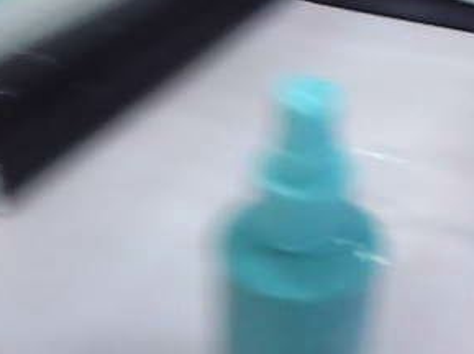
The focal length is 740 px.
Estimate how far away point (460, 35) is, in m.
0.47
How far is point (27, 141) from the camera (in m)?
0.33
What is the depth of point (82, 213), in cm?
32.2
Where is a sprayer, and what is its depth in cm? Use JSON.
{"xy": [297, 300], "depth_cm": 17.8}
